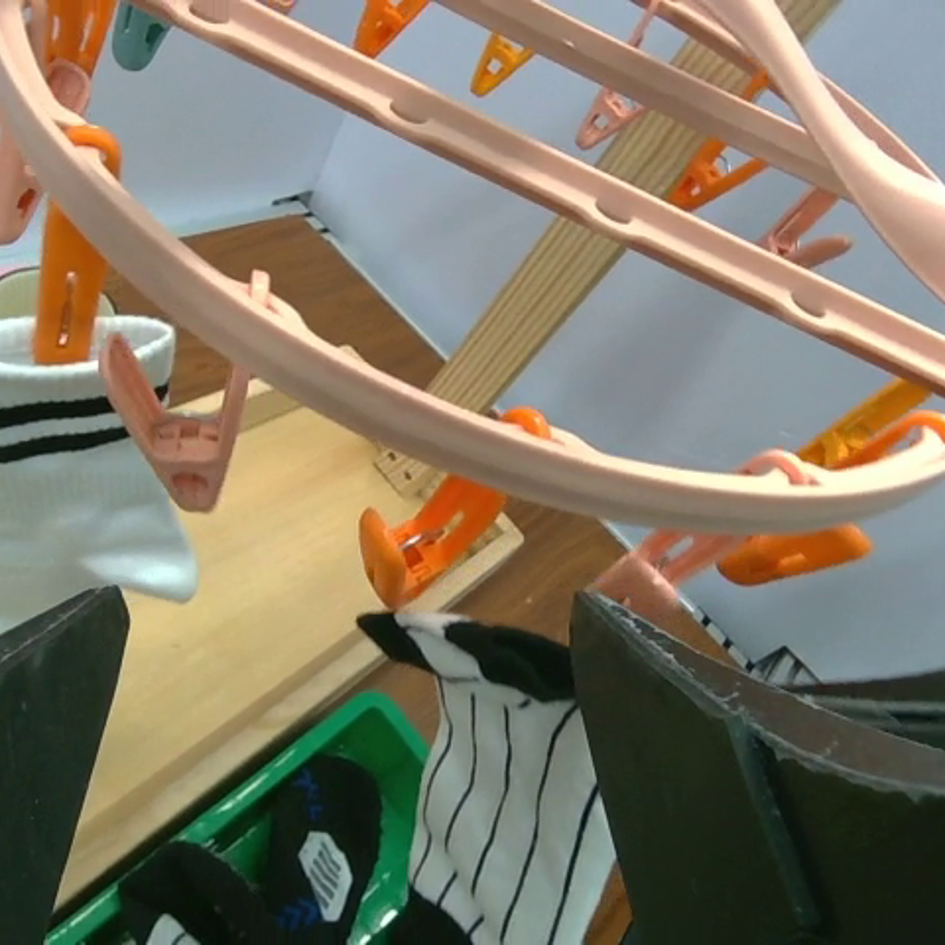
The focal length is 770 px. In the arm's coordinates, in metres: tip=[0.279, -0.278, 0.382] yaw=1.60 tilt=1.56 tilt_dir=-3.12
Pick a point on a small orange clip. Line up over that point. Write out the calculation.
Small orange clip: pixel (188, 451)
Where the gripper would land: (129, 915)
Error right in the image: about -0.033 m, ignoring height (the point only appears right of the landing spot because of the viewpoint)
Error up in the image: about 0.052 m
Image right, in the arm's axes = (cos(yaw), sin(yaw)) = (cos(1.60), sin(1.60)) = (-0.029, 1.000)
Image up, in the arm's axes = (-sin(yaw), cos(yaw)) = (-1.000, -0.029)
Move = error right * image right + error up * image up = -0.033 * (-0.029, 1.000) + 0.052 * (-1.000, -0.029) = (-0.051, -0.035) m
Goal = tip + move = (0.279, -0.278) + (-0.051, -0.035) = (0.228, -0.313) m
Distance to move = sqrt((-0.051)^2 + (-0.035)^2) = 0.062 m
Lined up to begin with (within 0.02 m)? 0.062 >= 0.02, so no
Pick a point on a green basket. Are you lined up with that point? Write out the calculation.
Green basket: pixel (367, 729)
Where the gripper would land: (129, 915)
Error right in the image: about 0.130 m
Error up in the image: about 0.122 m
Image right, in the arm's axes = (cos(yaw), sin(yaw)) = (cos(1.60), sin(1.60)) = (-0.029, 1.000)
Image up, in the arm's axes = (-sin(yaw), cos(yaw)) = (-1.000, -0.029)
Move = error right * image right + error up * image up = 0.130 * (-0.029, 1.000) + 0.122 * (-1.000, -0.029) = (-0.126, 0.126) m
Goal = tip + move = (0.279, -0.278) + (-0.126, 0.126) = (0.153, -0.152) m
Distance to move = sqrt((-0.126)^2 + 0.126^2) = 0.178 m
Lined up (within 0.02 m)? 0.178 >= 0.02, so no
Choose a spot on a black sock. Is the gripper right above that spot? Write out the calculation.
Black sock: pixel (327, 812)
Where the gripper would land: (129, 915)
Error right in the image: about 0.110 m
Error up in the image: about 0.073 m
Image right, in the arm's axes = (cos(yaw), sin(yaw)) = (cos(1.60), sin(1.60)) = (-0.029, 1.000)
Image up, in the arm's axes = (-sin(yaw), cos(yaw)) = (-1.000, -0.029)
Move = error right * image right + error up * image up = 0.110 * (-0.029, 1.000) + 0.073 * (-1.000, -0.029) = (-0.076, 0.108) m
Goal = tip + move = (0.279, -0.278) + (-0.076, 0.108) = (0.203, -0.170) m
Distance to move = sqrt((-0.076)^2 + 0.108^2) = 0.132 m
Lined up (within 0.02 m)? 0.132 >= 0.02, so no
